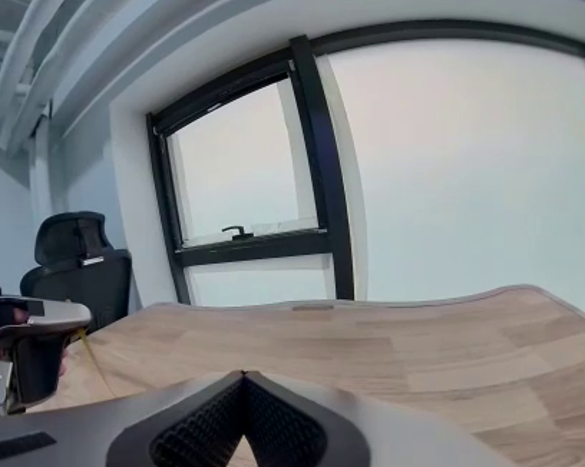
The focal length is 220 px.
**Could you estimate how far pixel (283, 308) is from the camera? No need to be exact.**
61 centimeters.

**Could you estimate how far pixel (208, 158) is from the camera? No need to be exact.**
105 centimeters.

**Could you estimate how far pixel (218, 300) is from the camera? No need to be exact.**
110 centimeters.

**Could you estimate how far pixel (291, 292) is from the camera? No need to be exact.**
99 centimeters.

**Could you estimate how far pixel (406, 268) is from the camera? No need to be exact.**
87 centimeters.

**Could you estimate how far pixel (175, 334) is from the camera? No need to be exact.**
48 centimeters.

